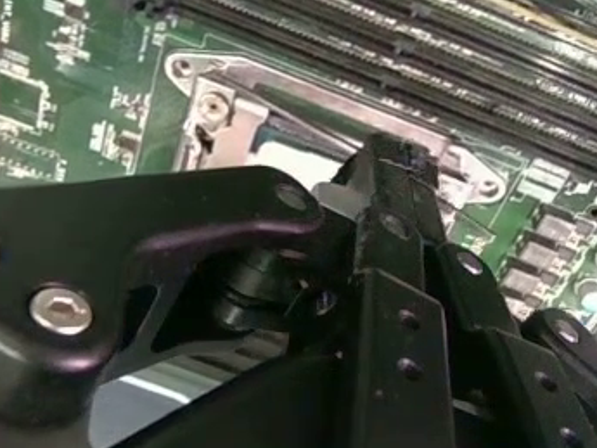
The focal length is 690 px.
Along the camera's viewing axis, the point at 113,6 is 169 millimetres out.
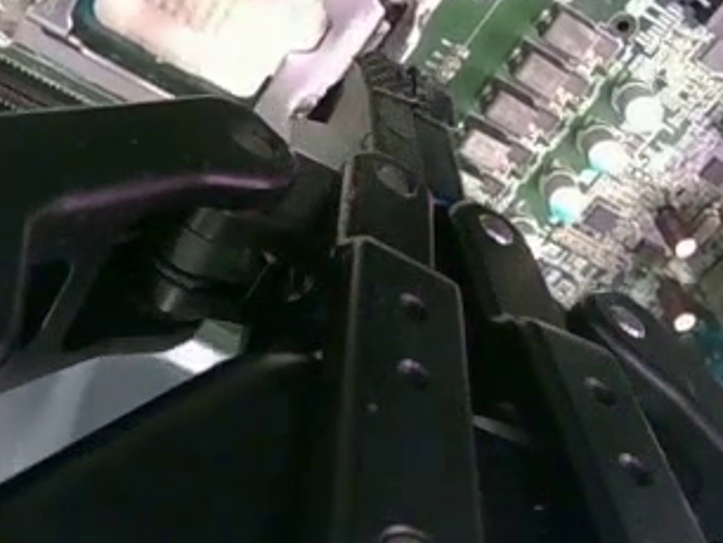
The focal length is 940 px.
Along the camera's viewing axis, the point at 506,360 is 104 millimetres out.
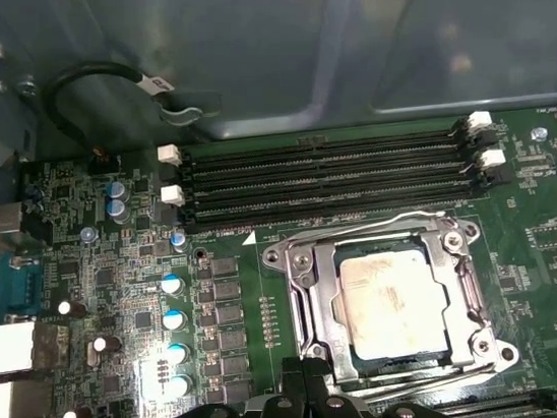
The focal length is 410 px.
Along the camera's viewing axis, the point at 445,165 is 200 millimetres out.
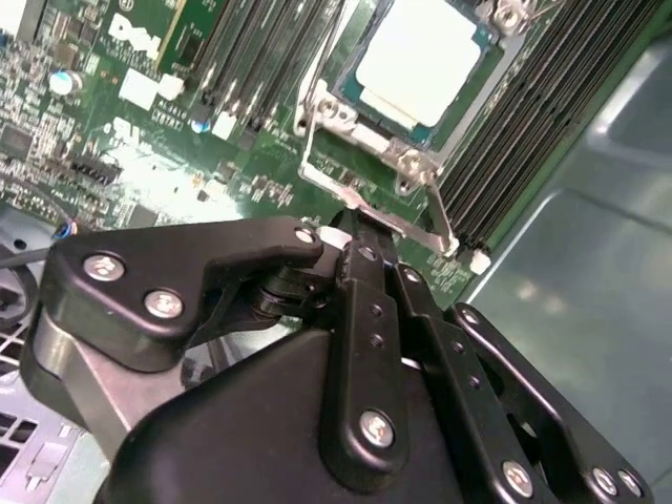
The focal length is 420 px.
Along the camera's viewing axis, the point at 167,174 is 188 millimetres out.
